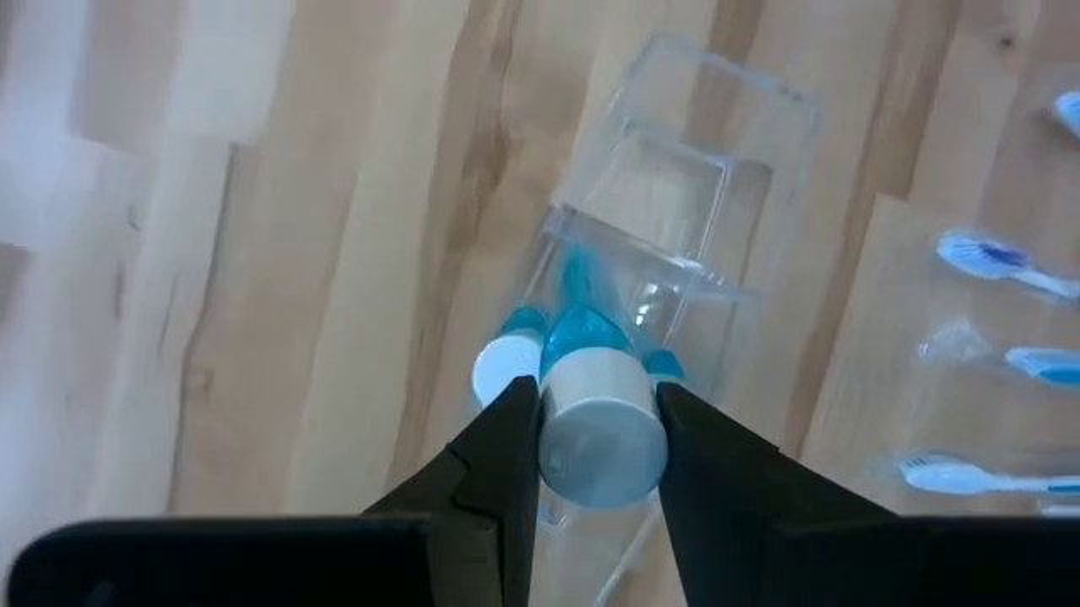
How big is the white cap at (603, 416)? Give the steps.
Physical span: about 2.9 cm
Edges: (603, 348), (603, 506)
Apparent span = 506 - 348 = 158 px
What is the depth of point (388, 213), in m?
0.281
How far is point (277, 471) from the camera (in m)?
0.275
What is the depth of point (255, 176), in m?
0.285
